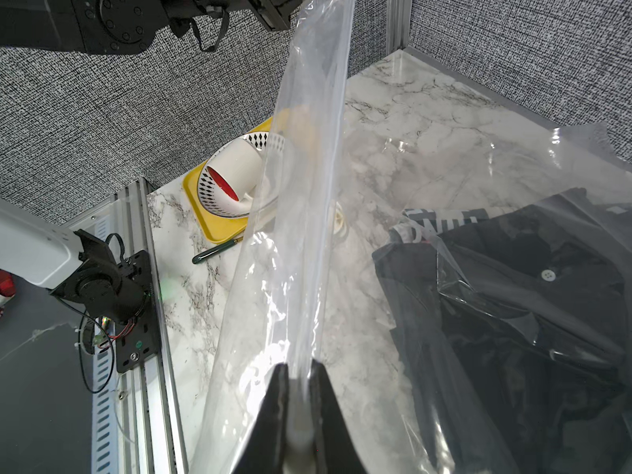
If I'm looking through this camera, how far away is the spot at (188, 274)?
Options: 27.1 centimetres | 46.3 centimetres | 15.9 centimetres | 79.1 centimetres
46.3 centimetres
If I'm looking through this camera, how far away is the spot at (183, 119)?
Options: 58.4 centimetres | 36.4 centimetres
58.4 centimetres
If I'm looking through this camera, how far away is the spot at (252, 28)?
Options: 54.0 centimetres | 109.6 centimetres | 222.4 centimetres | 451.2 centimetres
54.0 centimetres
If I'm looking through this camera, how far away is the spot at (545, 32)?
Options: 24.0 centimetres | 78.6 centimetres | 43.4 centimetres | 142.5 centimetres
43.4 centimetres
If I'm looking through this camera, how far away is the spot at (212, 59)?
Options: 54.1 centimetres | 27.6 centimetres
54.1 centimetres
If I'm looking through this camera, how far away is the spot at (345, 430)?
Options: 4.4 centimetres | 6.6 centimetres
6.6 centimetres
